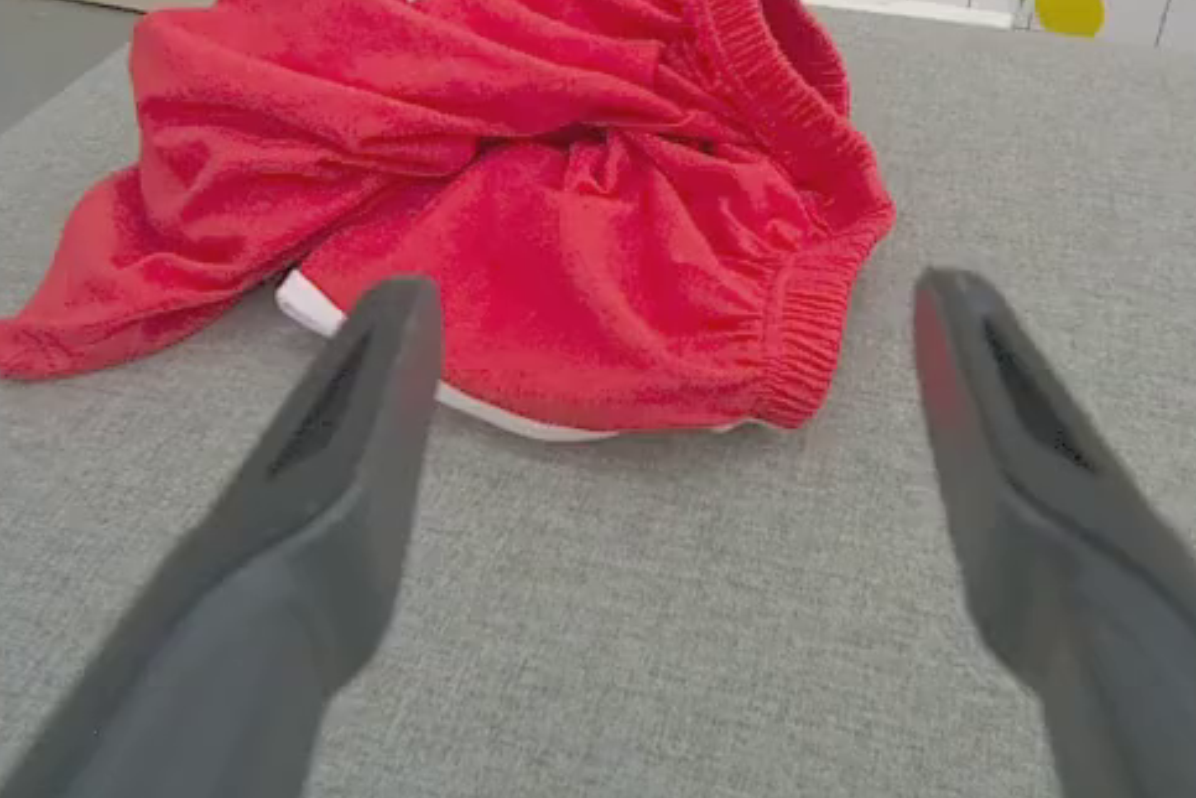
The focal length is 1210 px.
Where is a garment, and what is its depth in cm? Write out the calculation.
Location: (555, 137)
Endpoints: (143, 134), (890, 203)
Apparent size = √((890 − 143)² + (203 − 134)²) = 750 px
True size ≈ 18.9 cm
Depth = focal length × true size ÷ apparent size = 1210 × 18.9 ÷ 750 = 30.5 cm
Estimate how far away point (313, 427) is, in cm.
9.2
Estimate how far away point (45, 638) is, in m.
0.238
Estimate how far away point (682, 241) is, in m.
0.276
